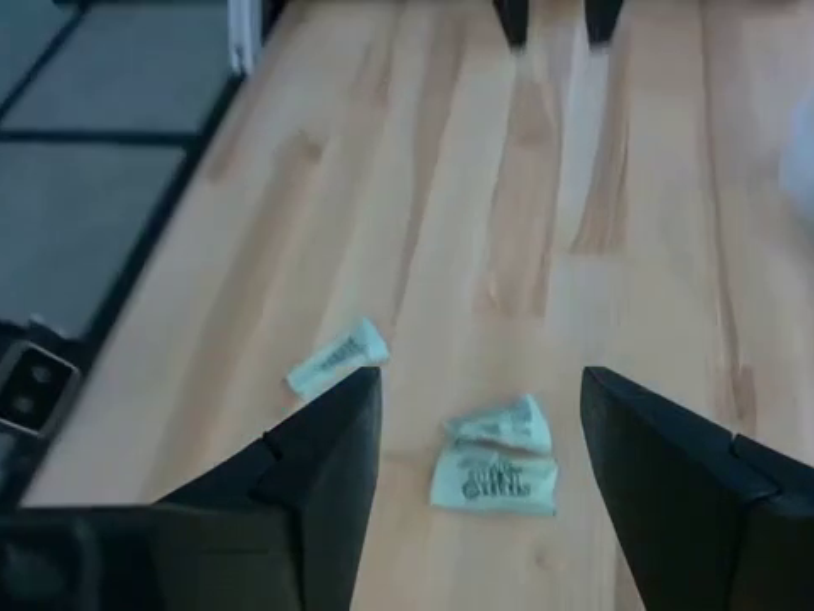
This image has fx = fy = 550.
**Question:** Suppose you drive the end effector forward by 2 inches. Would you still come up short of the pale green packet at (487, 482)? (yes/no)
**Answer:** Yes.

**Question:** Vertically, in the tool's frame, how far is it from the tool tip's line to the pale green packet at (487, 482) (inches)?
**Answer:** Down 4.9 inches.

